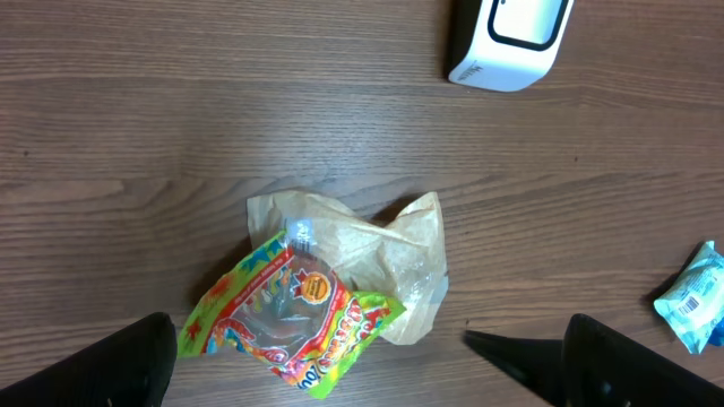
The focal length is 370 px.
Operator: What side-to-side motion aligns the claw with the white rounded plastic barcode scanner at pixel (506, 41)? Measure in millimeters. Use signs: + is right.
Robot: +128
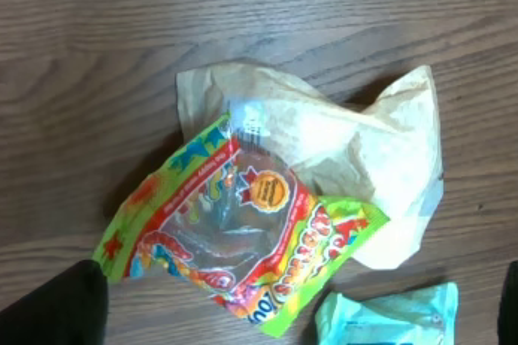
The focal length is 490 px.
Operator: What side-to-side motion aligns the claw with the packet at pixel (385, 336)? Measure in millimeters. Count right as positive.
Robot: +66
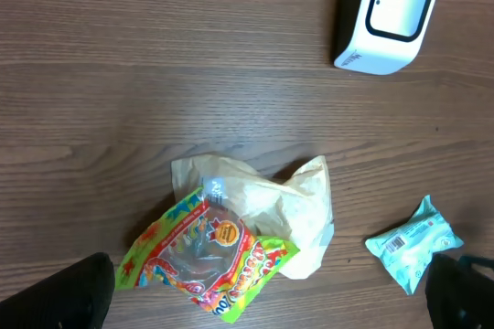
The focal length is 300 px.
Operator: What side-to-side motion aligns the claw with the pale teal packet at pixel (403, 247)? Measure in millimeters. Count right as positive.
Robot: +187
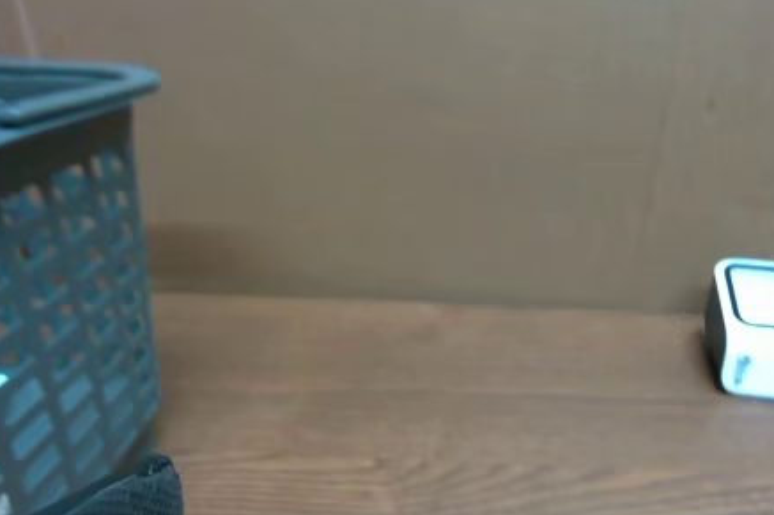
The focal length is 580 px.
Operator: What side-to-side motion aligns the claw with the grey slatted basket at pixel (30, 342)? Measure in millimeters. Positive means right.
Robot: -224
